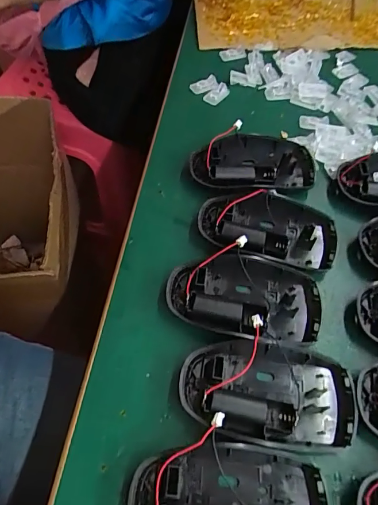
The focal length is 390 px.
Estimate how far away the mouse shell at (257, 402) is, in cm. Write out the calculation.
Edge pixels: (178, 378), (357, 414)
Actual size ≈ 11.1 cm
Apparent size = √((357 − 178)² + (414 − 378)²) = 183 px
Depth = focal length × actual size / apparent size = 390 × 11.1 / 183 = 23.7 cm
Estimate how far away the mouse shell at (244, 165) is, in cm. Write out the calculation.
Edge pixels: (189, 158), (314, 165)
Actual size ≈ 10.7 cm
Apparent size = √((314 − 189)² + (165 − 158)²) = 125 px
Depth = focal length × actual size / apparent size = 390 × 10.7 / 125 = 33.4 cm
